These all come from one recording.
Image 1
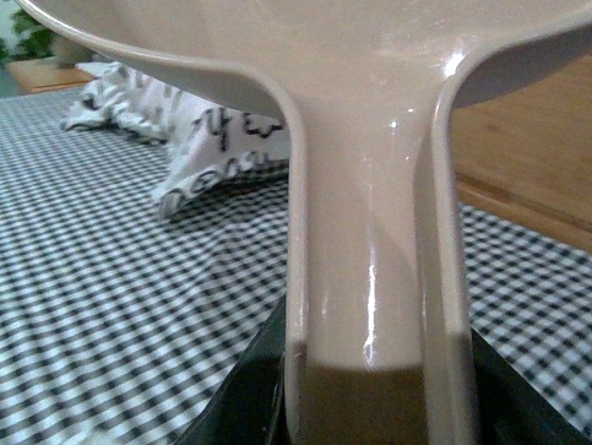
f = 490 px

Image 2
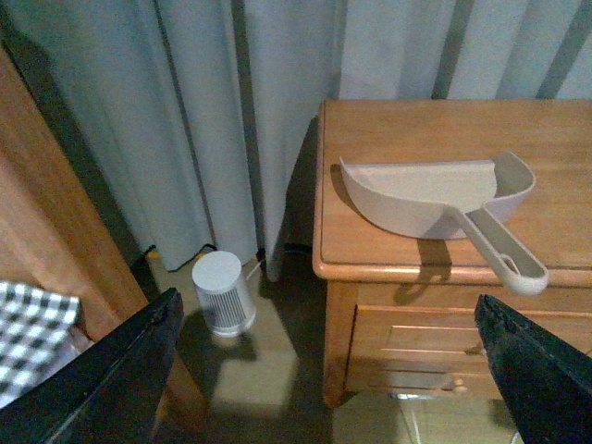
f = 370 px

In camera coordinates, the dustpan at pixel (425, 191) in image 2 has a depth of 48.2 cm.
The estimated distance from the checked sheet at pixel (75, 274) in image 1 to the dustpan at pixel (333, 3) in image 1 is 54.0 cm.
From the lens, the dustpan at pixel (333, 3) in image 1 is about 16.0 cm away.
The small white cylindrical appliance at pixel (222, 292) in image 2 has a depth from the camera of 78.0 cm.
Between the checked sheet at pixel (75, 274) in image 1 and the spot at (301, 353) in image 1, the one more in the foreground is the spot at (301, 353) in image 1.
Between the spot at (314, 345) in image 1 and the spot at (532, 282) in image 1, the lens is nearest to the spot at (314, 345) in image 1.
